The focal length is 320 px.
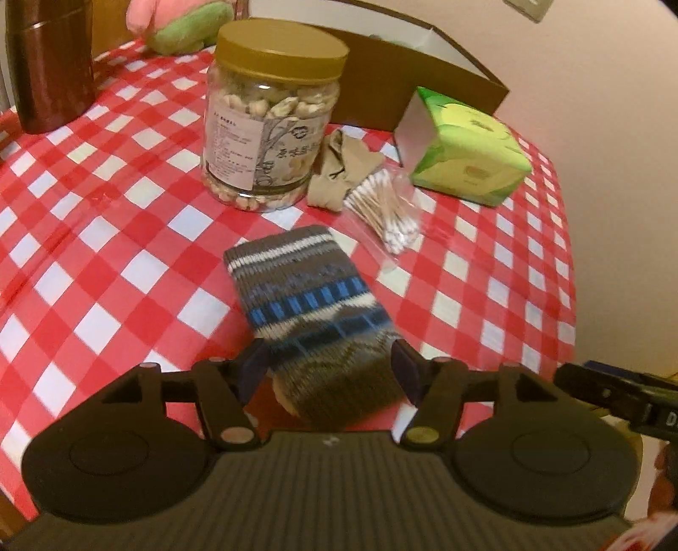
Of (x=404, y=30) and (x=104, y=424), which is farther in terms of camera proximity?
(x=404, y=30)

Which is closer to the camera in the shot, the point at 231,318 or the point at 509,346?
the point at 231,318

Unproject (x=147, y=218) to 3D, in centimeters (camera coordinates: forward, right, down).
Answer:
(22.0, -14.5, -4.0)

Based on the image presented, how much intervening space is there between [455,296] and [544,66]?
555mm

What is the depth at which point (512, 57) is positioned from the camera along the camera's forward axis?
452 mm

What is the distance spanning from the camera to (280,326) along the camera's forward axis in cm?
18.2

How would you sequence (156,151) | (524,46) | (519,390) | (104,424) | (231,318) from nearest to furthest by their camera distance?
(104,424)
(519,390)
(231,318)
(156,151)
(524,46)

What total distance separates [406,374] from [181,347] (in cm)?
14.1

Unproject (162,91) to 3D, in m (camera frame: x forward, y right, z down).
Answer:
(0.303, -0.206, -0.216)

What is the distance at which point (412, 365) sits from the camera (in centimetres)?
10.8

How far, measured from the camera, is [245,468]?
0.162 ft

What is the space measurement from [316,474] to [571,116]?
29.46 inches

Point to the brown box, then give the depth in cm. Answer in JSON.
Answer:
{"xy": [428, 76], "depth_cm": 30.3}

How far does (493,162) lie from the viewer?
0.29 meters

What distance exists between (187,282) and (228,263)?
0.03 meters

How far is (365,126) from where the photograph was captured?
0.36 m

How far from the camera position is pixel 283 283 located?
202mm

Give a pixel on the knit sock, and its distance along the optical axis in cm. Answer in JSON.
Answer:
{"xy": [314, 314], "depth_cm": 19.6}

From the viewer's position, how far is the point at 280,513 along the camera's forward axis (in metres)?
0.04

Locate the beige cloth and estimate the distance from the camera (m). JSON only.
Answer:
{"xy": [343, 170], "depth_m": 0.283}

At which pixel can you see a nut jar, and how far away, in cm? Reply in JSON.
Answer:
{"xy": [271, 123], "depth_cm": 18.9}
